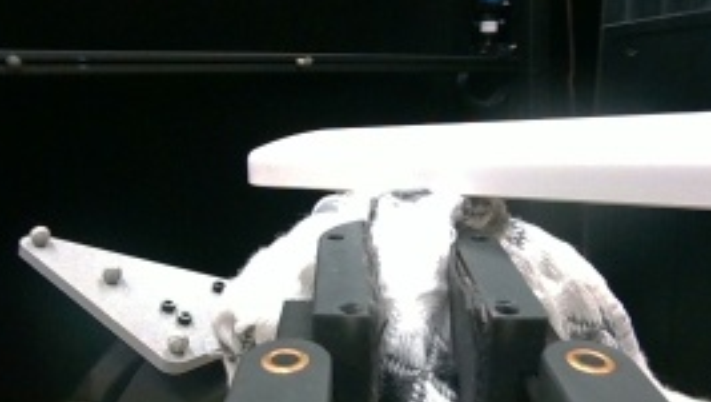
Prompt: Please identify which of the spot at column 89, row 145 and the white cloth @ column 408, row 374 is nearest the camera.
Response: white cloth @ column 408, row 374

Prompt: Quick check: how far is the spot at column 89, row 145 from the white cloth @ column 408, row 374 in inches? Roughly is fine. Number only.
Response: 45

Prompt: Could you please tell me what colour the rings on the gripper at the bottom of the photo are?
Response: Gold or copper.

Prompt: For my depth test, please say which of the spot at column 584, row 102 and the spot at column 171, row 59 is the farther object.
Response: spot at column 584, row 102

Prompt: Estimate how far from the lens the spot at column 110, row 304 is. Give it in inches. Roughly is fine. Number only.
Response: 7

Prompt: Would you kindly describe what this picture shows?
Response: A dark two-jawed gripper holds a bunched pale fabric item beneath a long white bar, with a plate bearing small round knobs at the left and a dark background behind.

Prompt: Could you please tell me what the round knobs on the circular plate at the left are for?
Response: The plate at the left isn't circular but roughly triangular, and I can't tell for certain what its round knobs are for.

